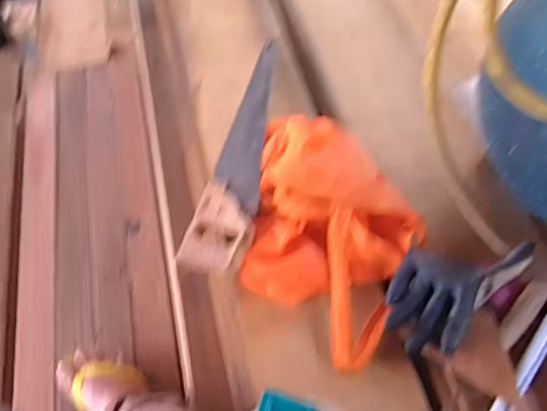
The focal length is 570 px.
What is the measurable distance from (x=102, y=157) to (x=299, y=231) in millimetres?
707

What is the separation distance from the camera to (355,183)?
2.475ft

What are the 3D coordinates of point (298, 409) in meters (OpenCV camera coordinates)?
(0.018, 0.146, 0.406)

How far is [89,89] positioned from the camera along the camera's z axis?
143.5 centimetres

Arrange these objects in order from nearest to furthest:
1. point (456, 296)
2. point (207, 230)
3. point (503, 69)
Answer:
point (503, 69) → point (456, 296) → point (207, 230)

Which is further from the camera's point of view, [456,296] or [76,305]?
[76,305]

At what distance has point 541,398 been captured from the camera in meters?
0.623

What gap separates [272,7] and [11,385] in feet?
2.808

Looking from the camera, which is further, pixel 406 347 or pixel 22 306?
pixel 22 306

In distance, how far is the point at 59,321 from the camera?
41.43 inches

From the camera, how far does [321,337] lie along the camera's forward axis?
698 millimetres

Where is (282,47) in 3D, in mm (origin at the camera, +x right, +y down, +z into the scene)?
(16, -289, 1039)

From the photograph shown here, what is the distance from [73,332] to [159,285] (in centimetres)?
17.5

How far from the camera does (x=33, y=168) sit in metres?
1.275

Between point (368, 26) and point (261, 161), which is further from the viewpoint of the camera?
point (368, 26)

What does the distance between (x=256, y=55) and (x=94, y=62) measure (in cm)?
68.9

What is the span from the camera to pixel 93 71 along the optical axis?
149.0 centimetres

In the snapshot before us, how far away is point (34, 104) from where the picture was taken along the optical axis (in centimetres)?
141.3

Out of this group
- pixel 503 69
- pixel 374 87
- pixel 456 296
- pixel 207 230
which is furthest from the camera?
pixel 374 87

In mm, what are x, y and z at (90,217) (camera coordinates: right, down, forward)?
(-387, 26, 1203)

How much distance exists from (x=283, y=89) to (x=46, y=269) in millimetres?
590

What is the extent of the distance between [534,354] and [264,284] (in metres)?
0.317

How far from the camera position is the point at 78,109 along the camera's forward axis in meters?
1.387
